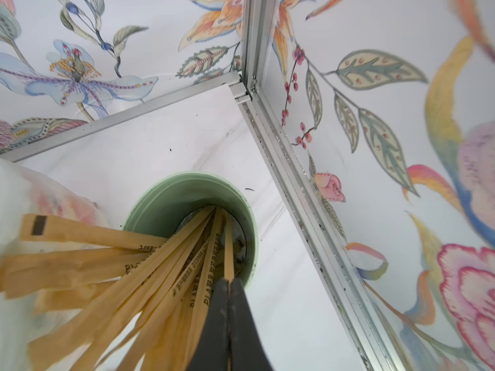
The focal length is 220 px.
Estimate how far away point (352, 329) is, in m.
0.293
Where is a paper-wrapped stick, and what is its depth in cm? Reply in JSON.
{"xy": [41, 228], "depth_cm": 11.8}
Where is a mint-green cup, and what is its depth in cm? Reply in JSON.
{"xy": [188, 190], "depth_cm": 21.9}
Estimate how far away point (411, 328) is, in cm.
26.8
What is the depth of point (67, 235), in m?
0.127
